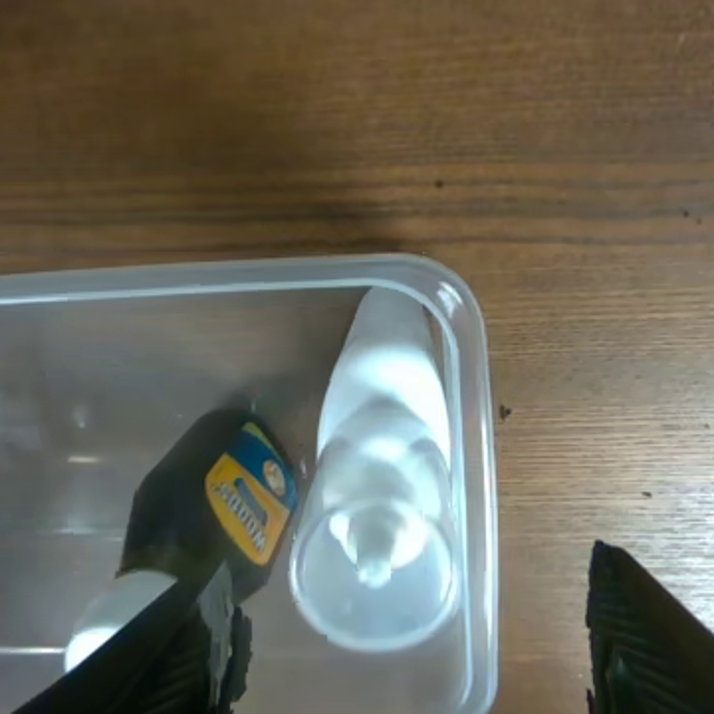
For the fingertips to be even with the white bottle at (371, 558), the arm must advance 2.5 centimeters.
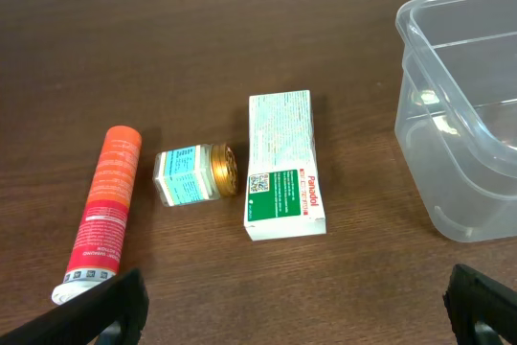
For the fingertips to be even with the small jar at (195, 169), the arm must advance 12.1 centimeters.
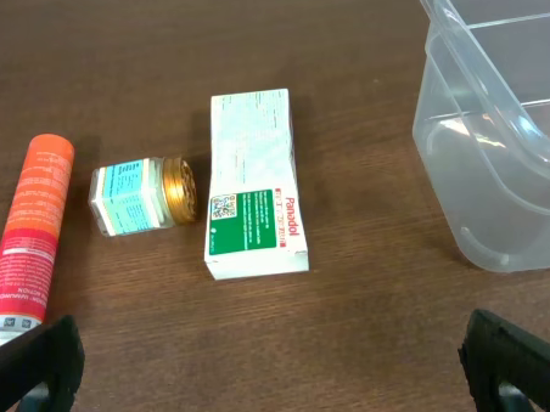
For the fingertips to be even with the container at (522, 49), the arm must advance 17.8 centimeters.
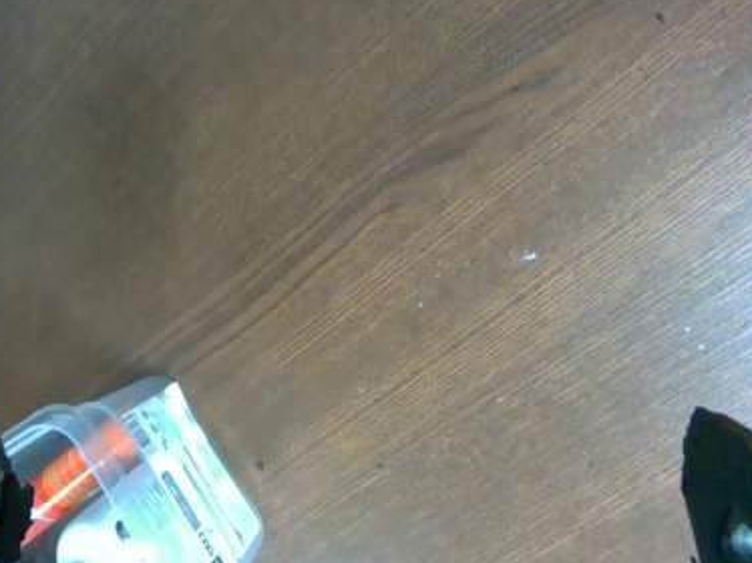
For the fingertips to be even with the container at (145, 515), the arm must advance 13.4 centimeters.
